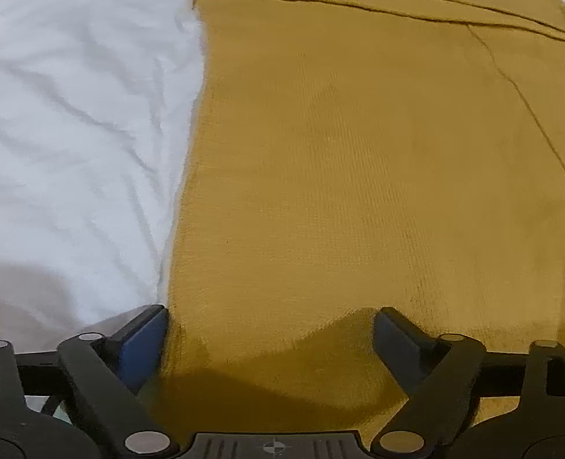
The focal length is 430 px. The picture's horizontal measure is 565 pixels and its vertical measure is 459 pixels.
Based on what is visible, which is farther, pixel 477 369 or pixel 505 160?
pixel 505 160

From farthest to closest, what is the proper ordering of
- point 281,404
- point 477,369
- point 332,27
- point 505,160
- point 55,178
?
point 332,27, point 505,160, point 55,178, point 281,404, point 477,369

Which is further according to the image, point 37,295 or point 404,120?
point 404,120

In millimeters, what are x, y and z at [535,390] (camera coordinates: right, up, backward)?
(51, -33, -71)

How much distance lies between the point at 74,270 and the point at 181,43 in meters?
0.13

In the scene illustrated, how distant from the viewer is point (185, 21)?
0.21 meters

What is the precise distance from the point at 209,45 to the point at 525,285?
179 millimetres

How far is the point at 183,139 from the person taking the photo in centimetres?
16.2

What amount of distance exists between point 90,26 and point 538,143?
0.818ft

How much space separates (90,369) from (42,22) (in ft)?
0.67

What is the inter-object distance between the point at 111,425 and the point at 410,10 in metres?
0.29

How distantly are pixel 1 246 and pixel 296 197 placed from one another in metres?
0.11

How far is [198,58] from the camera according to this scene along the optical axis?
19.2 cm

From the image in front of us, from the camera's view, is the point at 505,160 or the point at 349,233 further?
the point at 505,160

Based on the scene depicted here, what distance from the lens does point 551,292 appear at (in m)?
0.15

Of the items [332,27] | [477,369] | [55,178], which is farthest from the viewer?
[332,27]

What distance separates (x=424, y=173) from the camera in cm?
17.2

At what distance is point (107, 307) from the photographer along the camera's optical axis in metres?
0.12

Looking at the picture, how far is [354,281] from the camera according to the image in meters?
0.14

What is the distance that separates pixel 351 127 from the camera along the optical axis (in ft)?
0.59

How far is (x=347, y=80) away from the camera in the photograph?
7.80 inches

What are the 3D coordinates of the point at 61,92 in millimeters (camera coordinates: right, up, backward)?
(-97, 60, -166)

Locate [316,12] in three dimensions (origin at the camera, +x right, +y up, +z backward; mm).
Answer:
(21, 129, -233)
